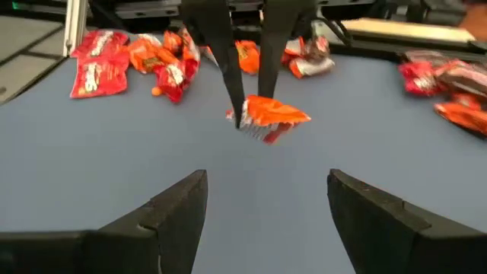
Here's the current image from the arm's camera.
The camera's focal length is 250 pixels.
How far is it, along the gripper's heading, from the fingertips to the orange candy wrapper at (x=271, y=117)? Answer: 1in
